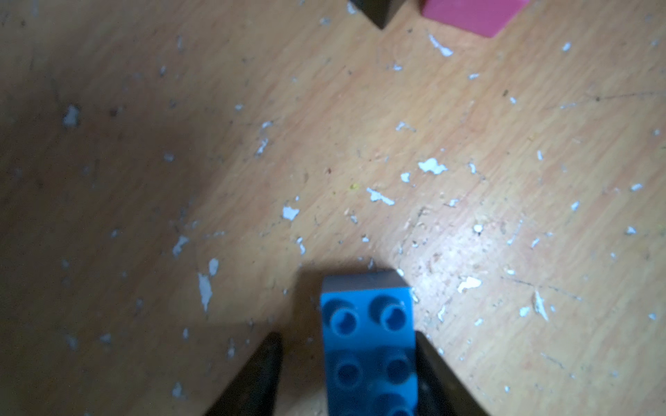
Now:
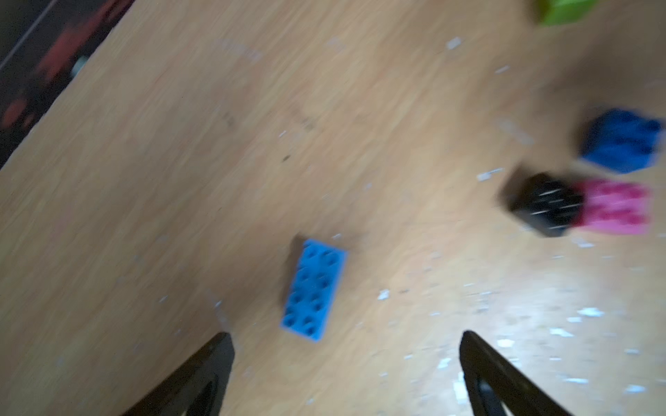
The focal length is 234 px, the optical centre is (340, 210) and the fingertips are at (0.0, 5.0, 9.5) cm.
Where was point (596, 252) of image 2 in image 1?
[460, 67]
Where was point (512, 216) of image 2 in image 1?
out of view
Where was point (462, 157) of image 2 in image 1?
out of view
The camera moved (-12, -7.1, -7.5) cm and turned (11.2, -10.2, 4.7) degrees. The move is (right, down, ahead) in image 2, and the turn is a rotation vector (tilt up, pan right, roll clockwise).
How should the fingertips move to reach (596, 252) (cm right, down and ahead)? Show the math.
Same point in image 1: (460, 67)
Lens distortion: small
Without the rotation = (460, 67) rotated by (-11.2, 10.2, -4.7) degrees = (491, 102)
Disparity in y = 102 − 252 = -150 px
Pixels from centre = 102 − 210 = -108 px
Depth = (focal length × move down − pixels from centre × move ahead) / disparity = (234 × (-7.1) − (-108) × (-7.5)) / (-150) = (-1661.4 − 810) / (-150) = -2471.4 / (-150) = 16.5 cm
Right of the camera ≈ 18.2 cm
Down from the camera ≈ 2.8 cm
From the fingertips = (right, down, depth) − fingertips = (18.2, 2.8, 16.5) − (0.0, 5.0, 9.5) = (18.2, -2.2, 7.0) cm
Between the fingers? no
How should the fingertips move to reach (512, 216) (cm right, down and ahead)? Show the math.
Same point in image 1: out of view, so can't triangulate
Depth by eye ≈ 17.6 cm
Right of the camera = (x − centre x) × depth / focal length = (512 − 340) × 17.6 / 234 = 12.9 cm
Down from the camera = (y − centre y) × depth / focal length = (216 − 210) × 17.6 / 234 = 0.5 cm
From the fingertips = (right, down, depth) − fingertips = (12.9, 0.5, 17.6) − (0.0, 5.0, 9.5) = (12.9, -4.5, 8.1) cm
Between the fingers? no
